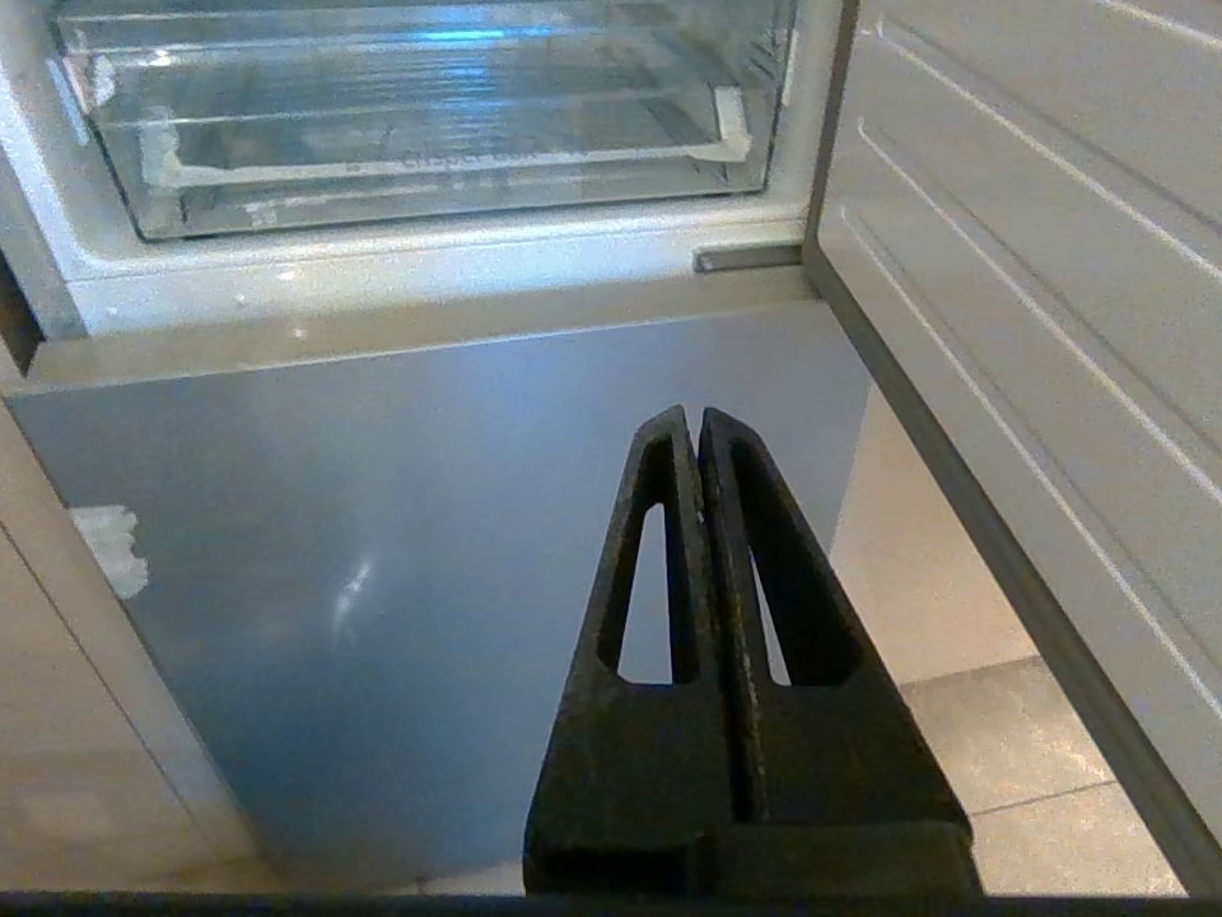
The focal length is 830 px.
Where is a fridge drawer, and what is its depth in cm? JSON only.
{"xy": [419, 126], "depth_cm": 53.6}
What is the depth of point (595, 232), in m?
0.578
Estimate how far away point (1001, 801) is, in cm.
108.6
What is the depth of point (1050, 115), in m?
0.303
